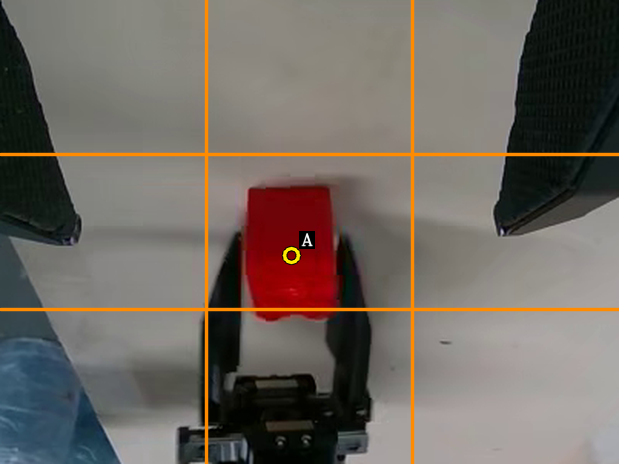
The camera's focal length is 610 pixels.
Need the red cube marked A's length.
4.9 centimetres

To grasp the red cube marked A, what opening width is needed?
3.2 centimetres

